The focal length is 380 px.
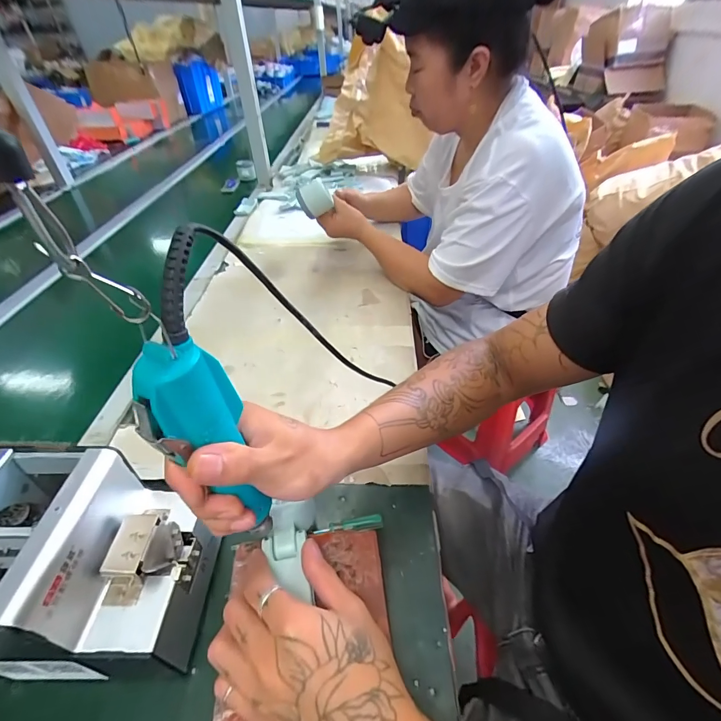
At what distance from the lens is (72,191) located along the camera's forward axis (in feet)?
4.496

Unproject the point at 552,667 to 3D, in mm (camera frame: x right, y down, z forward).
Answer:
(209, 334, 409)

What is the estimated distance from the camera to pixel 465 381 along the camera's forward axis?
1.287ft

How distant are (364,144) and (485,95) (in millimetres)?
718

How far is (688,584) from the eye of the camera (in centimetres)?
24.9

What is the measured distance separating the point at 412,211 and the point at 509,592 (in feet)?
2.901

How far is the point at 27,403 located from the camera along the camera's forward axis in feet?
3.451

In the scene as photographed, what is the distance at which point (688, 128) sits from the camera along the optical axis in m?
1.772

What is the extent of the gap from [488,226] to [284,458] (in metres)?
0.554

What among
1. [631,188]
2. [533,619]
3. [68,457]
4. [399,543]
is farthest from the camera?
[631,188]

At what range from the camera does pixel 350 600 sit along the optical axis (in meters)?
0.284

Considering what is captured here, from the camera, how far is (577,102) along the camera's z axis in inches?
84.95

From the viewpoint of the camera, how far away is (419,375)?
15.58 inches

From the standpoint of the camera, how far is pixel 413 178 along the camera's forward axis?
3.149ft

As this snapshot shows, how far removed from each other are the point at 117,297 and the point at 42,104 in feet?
6.835

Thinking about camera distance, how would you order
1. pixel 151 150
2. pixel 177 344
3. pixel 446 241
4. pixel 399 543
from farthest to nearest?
pixel 151 150 → pixel 446 241 → pixel 399 543 → pixel 177 344

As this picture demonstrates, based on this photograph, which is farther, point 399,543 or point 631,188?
point 631,188

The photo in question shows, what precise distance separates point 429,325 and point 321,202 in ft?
1.283

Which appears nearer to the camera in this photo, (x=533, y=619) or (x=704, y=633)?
(x=704, y=633)

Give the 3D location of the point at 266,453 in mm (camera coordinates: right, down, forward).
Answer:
(-62, 61, 248)

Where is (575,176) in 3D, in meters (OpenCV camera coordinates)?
(0.376, -0.322, 0.658)

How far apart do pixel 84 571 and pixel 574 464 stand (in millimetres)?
1372

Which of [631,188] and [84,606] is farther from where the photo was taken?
[631,188]
